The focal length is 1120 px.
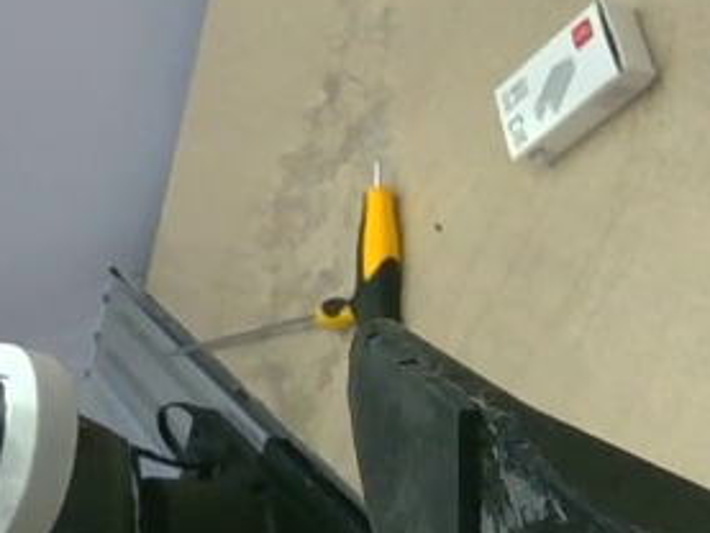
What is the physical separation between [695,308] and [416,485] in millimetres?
255

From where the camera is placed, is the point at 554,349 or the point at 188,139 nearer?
the point at 554,349

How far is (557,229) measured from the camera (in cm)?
41.7

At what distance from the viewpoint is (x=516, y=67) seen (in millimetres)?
447

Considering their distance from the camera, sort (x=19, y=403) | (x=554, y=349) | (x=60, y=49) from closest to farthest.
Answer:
(x=19, y=403), (x=554, y=349), (x=60, y=49)

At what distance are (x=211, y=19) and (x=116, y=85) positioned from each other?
0.281 ft

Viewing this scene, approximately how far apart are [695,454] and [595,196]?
0.307 feet

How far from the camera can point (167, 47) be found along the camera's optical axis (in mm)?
748

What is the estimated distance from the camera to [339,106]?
555 mm

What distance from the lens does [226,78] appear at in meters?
0.671

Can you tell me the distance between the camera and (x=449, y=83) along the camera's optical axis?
48.0cm

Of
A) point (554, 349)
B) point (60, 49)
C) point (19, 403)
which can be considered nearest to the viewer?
point (19, 403)

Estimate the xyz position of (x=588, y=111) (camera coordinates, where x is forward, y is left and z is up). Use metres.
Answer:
(0.396, -0.074, 0.052)

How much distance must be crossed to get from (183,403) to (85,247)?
0.207 metres

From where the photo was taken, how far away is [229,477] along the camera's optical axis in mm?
567

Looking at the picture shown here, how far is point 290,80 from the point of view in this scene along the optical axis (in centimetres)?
60.0

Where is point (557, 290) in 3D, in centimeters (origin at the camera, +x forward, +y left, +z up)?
(41.4, -6.7, -0.8)

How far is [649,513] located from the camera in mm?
90

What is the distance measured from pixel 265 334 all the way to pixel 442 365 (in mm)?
469

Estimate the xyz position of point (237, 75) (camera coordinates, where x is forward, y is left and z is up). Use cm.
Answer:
(66.1, 7.1, 11.3)

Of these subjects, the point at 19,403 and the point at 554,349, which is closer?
the point at 19,403

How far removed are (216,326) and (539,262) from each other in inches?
10.48
